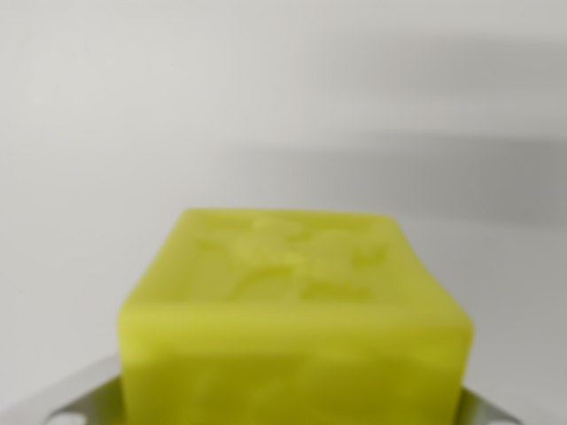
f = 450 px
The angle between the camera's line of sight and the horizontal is 76°.
